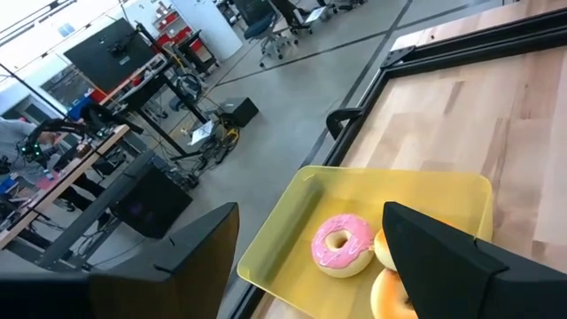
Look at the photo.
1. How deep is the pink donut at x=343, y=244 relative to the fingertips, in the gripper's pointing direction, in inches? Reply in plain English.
The forward distance from the fingertips along the approach axis to the pink donut at x=343, y=244 is 8.5 in.
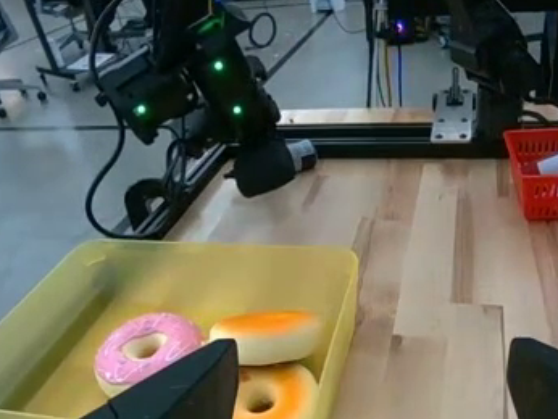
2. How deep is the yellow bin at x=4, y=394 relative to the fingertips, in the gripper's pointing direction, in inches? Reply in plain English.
The forward distance from the fingertips along the approach axis to the yellow bin at x=4, y=394 is 9.0 in.
